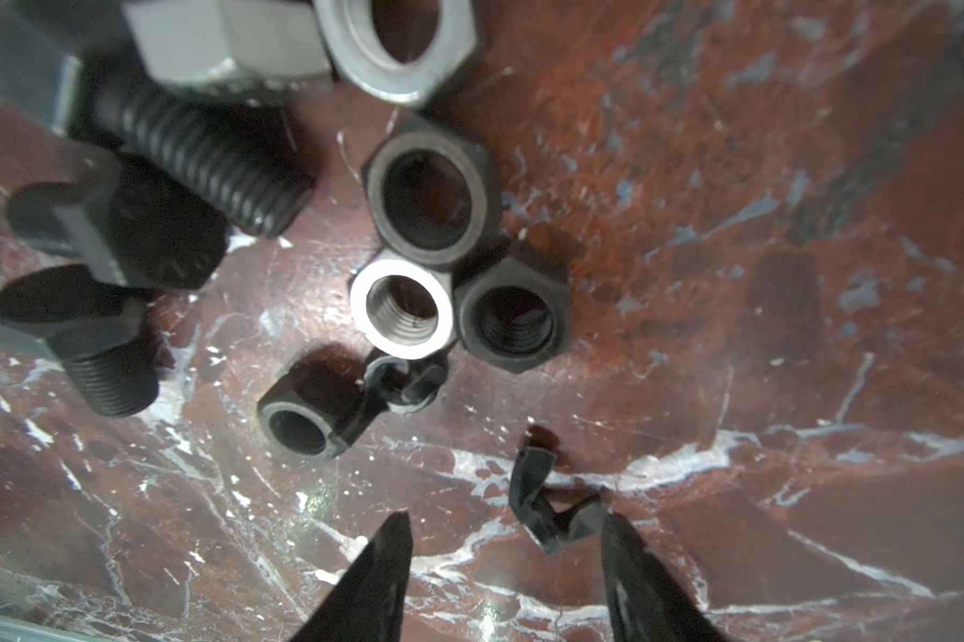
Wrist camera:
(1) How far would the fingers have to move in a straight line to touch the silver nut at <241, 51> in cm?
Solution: 10.2
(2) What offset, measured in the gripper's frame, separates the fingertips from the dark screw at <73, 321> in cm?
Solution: left: 10.0, up: 4.9, forward: 1.6
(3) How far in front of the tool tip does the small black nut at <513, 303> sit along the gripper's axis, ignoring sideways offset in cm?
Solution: 1.9
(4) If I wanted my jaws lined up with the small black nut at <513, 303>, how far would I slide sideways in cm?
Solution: right: 0.4
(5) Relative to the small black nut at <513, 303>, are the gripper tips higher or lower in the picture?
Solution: lower
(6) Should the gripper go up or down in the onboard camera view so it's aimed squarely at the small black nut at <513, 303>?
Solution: up
